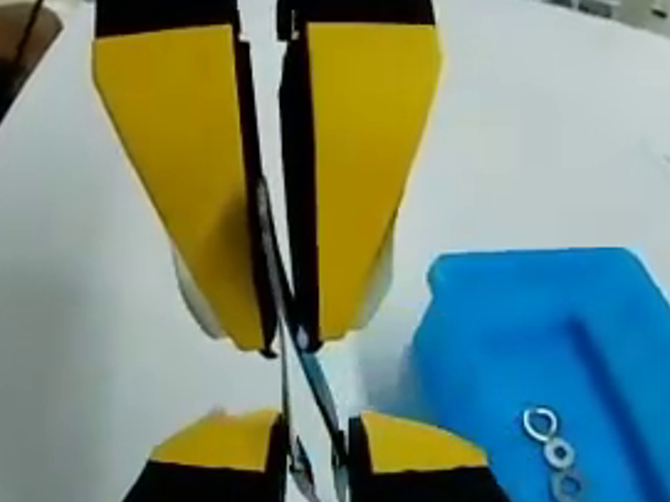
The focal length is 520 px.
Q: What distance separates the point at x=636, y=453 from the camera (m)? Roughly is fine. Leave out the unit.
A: 0.21
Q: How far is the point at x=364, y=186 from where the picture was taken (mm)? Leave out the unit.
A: 73
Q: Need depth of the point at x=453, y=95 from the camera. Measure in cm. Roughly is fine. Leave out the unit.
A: 45
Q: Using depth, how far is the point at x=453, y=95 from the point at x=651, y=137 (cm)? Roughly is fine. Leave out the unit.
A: 24
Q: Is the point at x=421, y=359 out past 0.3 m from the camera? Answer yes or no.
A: No.
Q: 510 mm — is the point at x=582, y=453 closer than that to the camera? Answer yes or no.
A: Yes.
